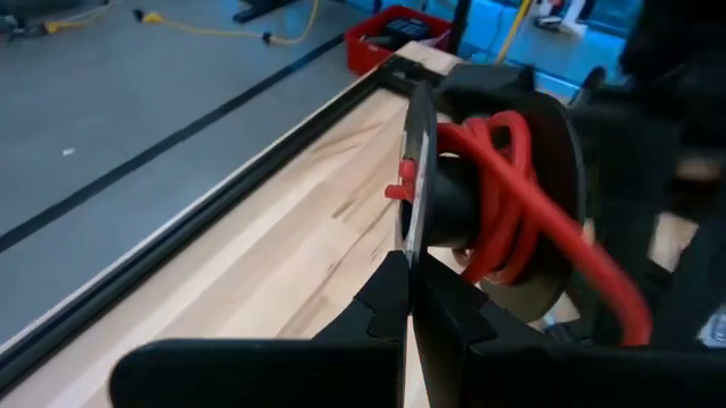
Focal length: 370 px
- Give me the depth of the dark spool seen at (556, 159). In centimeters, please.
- roughly 10.6 cm
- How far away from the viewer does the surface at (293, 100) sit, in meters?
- roughly 1.950 m
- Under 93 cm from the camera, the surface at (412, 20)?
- no
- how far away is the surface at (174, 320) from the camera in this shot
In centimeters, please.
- roughly 33.6 cm
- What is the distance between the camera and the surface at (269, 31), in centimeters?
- roughly 243.0 cm
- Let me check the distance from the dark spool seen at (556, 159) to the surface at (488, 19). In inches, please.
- roughly 120.5 in
